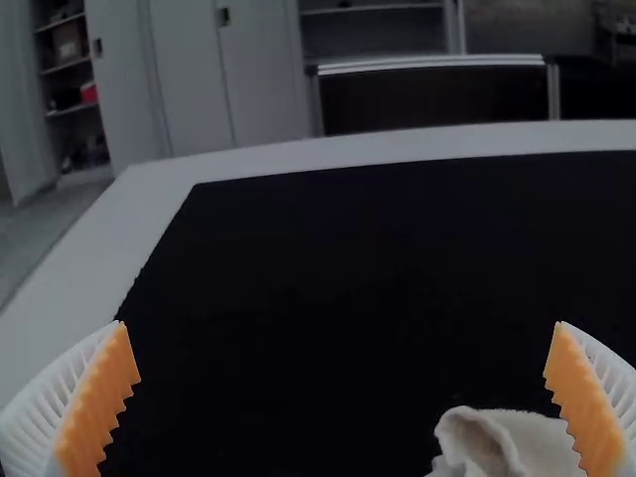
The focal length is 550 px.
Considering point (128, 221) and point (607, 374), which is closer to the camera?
point (607, 374)

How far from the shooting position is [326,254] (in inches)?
23.79

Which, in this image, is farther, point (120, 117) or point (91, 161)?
point (91, 161)

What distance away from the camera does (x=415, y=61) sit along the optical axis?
5.222ft

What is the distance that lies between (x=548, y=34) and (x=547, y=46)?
10.2 centimetres

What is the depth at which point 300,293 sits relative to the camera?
1.762ft

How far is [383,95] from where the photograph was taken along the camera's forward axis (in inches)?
62.91

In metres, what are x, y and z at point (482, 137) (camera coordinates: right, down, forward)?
(0.255, -0.208, 0.988)

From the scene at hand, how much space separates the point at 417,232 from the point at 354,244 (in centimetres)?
7.6

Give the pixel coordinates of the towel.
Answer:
(522,443)

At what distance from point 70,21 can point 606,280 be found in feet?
12.954

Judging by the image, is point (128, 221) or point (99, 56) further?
point (99, 56)

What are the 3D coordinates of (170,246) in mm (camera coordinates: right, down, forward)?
(-224, -2, 664)

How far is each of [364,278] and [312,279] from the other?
0.053 metres

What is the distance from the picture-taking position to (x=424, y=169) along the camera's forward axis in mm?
828

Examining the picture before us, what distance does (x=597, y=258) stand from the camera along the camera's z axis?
1.750ft

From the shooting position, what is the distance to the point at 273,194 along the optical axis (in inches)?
31.15

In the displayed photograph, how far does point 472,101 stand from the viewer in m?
1.594
